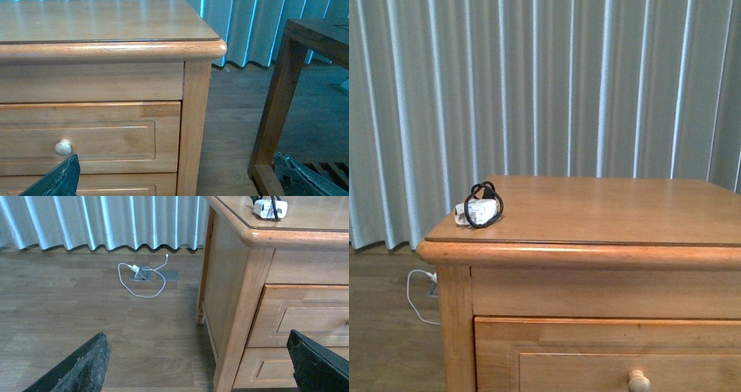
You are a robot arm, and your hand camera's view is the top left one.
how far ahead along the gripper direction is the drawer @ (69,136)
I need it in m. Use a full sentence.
The approach-axis offset between the TCP and the drawer @ (69,136) is 0.237 meters.
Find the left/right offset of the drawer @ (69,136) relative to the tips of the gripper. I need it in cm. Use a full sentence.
The off-center distance of the drawer @ (69,136) from the gripper centerline is 14.6 centimeters to the left.
